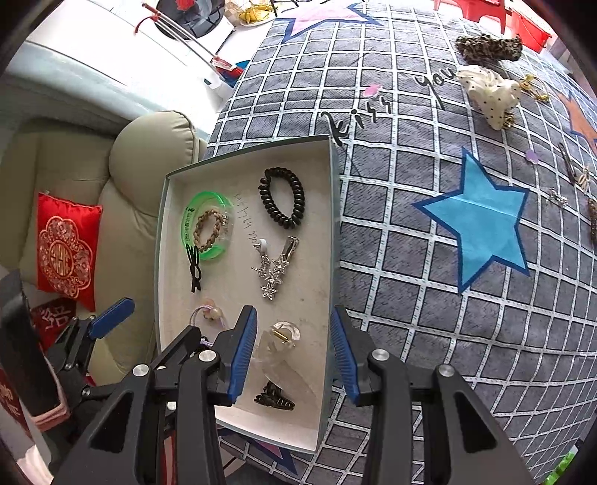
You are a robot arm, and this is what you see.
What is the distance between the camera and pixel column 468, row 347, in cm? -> 14.8 centimeters
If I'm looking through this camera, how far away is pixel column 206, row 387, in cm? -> 6.3 centimeters
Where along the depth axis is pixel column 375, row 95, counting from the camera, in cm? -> 19.3 centimeters
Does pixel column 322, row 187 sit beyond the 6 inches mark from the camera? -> yep
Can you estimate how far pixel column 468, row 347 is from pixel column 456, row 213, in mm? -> 120 millimeters
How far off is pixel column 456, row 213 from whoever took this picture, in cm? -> 16.2 centimeters
